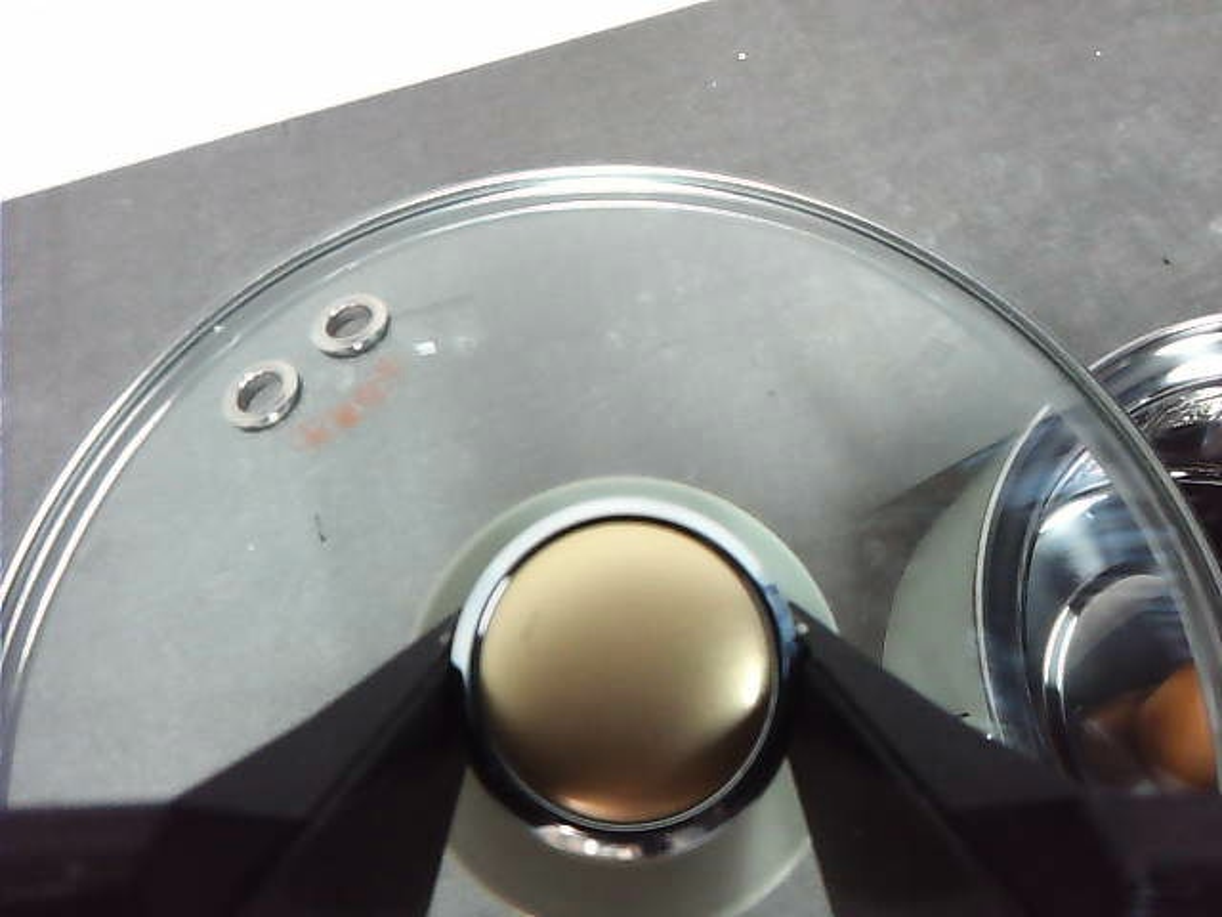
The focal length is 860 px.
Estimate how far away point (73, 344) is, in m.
0.499
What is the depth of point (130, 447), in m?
0.176
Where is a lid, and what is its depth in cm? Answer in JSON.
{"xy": [298, 486], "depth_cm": 45.3}
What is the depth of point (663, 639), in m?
0.104
